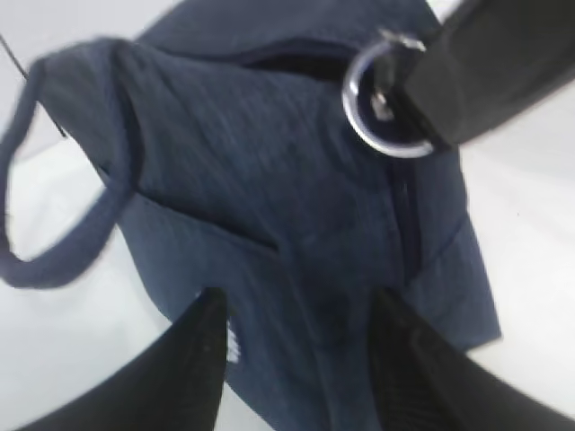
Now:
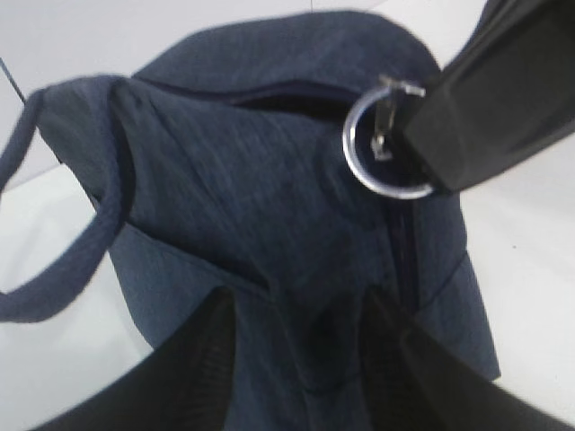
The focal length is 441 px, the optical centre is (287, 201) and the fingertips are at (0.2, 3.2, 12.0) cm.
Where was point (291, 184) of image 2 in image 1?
[295, 145]
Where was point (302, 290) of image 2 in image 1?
[311, 249]
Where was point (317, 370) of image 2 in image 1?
[327, 328]
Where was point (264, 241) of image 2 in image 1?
[272, 203]
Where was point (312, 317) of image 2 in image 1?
[323, 281]
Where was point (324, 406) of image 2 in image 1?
[334, 361]
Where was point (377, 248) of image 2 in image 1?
[381, 211]
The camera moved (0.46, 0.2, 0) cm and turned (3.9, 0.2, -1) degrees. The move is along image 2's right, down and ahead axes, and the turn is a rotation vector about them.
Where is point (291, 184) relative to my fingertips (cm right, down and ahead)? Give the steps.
In image 1: (295, 145)
Lens distortion: small
Without the rotation = (295, 145) rotated by (-3.9, -0.2, 1) degrees = (294, 175)
Parallax in y = 175 - 184 = -9 px, too small to triangulate
Depth ~ 12.0 cm
Right of the camera = (x - centre x) * depth / focal length = (291 - 287) * 12.0 / 441 = 0.1 cm
Down from the camera = (y - centre y) * depth / focal length = (184 - 201) * 12.0 / 441 = -0.5 cm
Offset = (right, down, depth) - fingertips = (0.1, -0.5, 12.0) - (0.2, 3.2, 12.0) = (-0.1, -3.7, 0.0) cm
Between the fingers? no
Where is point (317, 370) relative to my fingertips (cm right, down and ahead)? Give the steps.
In image 1: (327, 328)
Lens distortion: small
Without the rotation = (327, 328) rotated by (-3.9, -0.2, 1) degrees = (324, 362)
Parallax in y = 362 - 370 = -8 px, too small to triangulate
Depth ~ 12.9 cm
Right of the camera = (x - centre x) * depth / focal length = (317 - 287) * 12.9 / 441 = 0.9 cm
Down from the camera = (y - centre y) * depth / focal length = (370 - 201) * 12.9 / 441 = 4.9 cm
Offset = (right, down, depth) - fingertips = (0.9, 4.9, 12.9) - (0.2, 3.2, 12.0) = (0.7, 1.7, 0.9) cm
Between the fingers? no
